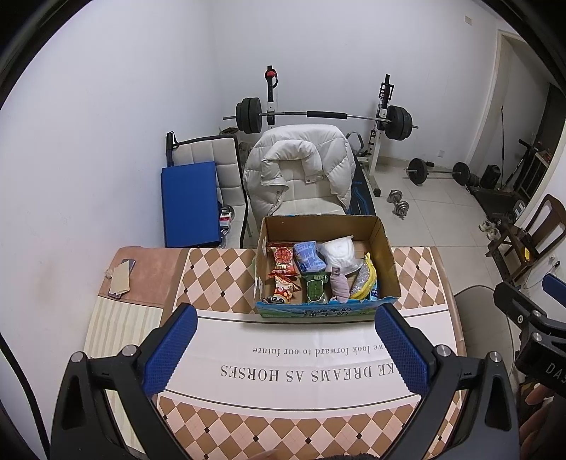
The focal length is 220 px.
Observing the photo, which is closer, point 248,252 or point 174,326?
point 174,326

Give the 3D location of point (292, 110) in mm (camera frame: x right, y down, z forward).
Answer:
(87, -1254, 1842)

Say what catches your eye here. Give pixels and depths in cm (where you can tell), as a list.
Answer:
- yellow plush (364, 283): 53.0 cm
- white bag (340, 253): 57.9 cm
- blue pack (308, 257): 59.9 cm
- wooden chair (524, 237)
- open cardboard box (387, 248): 53.2 cm
- barbell rack (318, 115): 158.9 cm

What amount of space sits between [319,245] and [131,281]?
0.647 meters

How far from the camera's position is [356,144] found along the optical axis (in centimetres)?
201.6

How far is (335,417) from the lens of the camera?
1.221 feet

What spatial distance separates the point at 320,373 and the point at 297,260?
0.317m

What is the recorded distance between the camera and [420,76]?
1.349 m

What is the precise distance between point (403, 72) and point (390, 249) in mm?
2026

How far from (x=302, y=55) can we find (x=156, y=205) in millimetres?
1723

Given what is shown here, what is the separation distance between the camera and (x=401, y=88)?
151.2cm

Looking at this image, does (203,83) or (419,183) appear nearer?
(203,83)

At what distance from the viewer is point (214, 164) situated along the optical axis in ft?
3.460

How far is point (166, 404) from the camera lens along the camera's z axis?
14.95 inches

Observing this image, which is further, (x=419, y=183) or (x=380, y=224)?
(x=419, y=183)

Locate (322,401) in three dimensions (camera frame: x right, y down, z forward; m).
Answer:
(0.092, 0.380, 0.401)

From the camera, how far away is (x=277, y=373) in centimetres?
45.2

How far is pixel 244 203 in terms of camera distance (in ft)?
4.138
